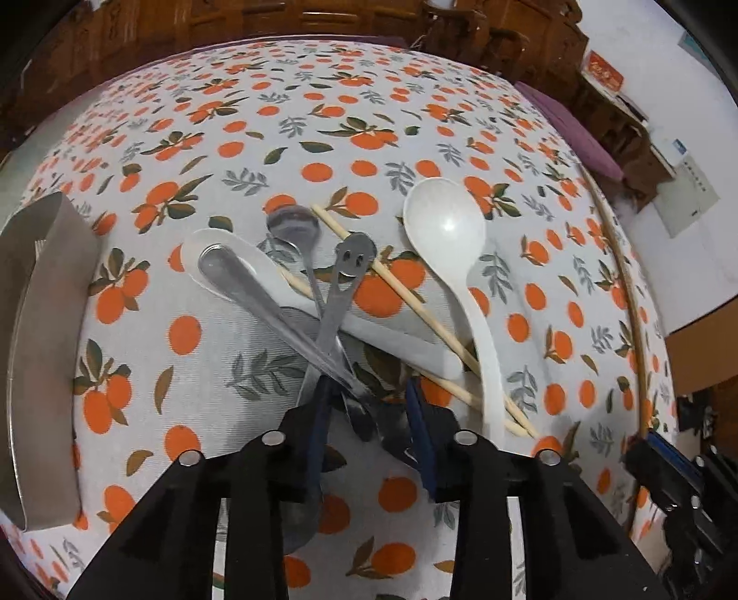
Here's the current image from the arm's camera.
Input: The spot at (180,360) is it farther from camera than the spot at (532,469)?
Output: Yes
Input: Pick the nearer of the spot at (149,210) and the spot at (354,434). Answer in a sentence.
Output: Between the spot at (149,210) and the spot at (354,434), the one that comes first in depth is the spot at (354,434).
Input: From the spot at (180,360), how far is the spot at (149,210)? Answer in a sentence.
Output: Going straight from the spot at (180,360) to the spot at (149,210) covers 118 millimeters.
